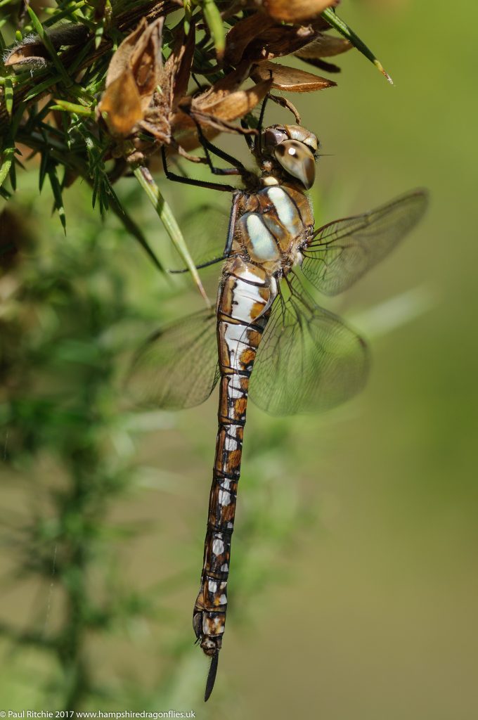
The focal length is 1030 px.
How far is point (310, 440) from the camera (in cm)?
14.1
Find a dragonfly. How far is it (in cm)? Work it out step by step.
Position in the image: (267, 328)
Edge pixels: (207, 699), (315, 138)
Size in pixels = √((315 − 207)² + (699 − 138)²) = 571 px
Physical size ≈ 6.3 cm
Distance from the camera = focal length × physical size / size in pixels = 1030 × 6.3 / 571 = 11.4 cm
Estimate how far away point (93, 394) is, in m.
0.12
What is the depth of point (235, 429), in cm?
10.7
